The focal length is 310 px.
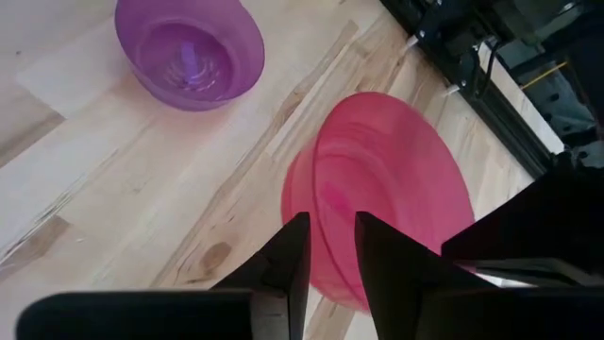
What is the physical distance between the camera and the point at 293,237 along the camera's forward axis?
0.270 feet

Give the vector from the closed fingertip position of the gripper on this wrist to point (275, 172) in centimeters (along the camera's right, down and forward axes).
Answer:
(-4.4, -1.8, 20.5)

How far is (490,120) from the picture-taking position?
0.549 meters

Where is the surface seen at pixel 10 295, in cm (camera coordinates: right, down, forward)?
(-19.1, 7.9, 19.6)

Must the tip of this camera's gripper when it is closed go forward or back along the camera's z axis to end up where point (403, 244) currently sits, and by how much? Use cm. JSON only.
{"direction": "back", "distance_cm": 3.1}

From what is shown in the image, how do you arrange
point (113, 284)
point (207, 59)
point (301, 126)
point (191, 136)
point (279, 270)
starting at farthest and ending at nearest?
1. point (301, 126)
2. point (207, 59)
3. point (191, 136)
4. point (113, 284)
5. point (279, 270)

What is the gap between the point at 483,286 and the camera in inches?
2.24

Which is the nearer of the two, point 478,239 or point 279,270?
point 279,270

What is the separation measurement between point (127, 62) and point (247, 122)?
0.116 meters

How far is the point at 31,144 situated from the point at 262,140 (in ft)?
0.597

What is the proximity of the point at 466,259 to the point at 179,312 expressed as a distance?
17.0cm

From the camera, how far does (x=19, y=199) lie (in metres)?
0.209

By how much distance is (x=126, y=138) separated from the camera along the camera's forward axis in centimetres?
25.2

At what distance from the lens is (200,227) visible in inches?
10.39

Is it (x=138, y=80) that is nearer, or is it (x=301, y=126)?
(x=138, y=80)

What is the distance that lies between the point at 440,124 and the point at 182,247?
411mm

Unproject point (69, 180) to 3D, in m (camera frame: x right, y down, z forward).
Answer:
(-0.177, 0.007, 0.225)

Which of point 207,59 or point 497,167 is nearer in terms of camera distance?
point 207,59

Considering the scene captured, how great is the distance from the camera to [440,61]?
0.493 metres

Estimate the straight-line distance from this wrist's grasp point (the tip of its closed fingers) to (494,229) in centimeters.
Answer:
10.3

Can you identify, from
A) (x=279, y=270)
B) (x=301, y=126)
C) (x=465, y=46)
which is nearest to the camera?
(x=279, y=270)

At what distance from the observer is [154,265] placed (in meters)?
0.240

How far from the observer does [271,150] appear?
31.7cm

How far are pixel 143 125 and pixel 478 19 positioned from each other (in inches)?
18.44

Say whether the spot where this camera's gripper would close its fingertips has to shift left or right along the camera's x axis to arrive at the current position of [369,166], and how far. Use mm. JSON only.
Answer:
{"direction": "right", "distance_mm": 31}

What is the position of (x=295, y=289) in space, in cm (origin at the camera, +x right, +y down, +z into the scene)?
(-0.3, 2.5, 6.6)

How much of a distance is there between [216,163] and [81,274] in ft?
0.428
